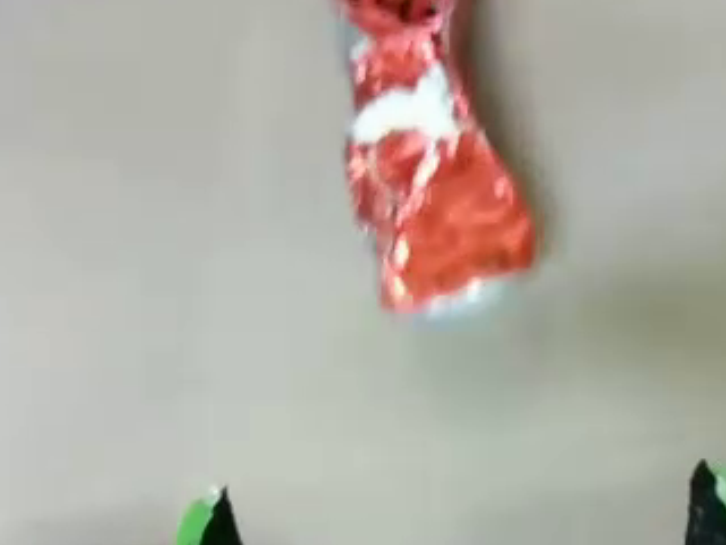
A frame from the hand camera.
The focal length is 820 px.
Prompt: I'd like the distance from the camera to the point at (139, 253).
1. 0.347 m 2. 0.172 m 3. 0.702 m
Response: 1

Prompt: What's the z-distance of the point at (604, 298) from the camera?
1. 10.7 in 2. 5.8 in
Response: 1

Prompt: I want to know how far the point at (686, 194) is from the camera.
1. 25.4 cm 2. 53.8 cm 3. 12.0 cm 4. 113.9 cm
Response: 1

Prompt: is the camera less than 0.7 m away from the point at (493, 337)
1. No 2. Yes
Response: 2

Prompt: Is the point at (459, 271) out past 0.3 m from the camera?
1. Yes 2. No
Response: 2

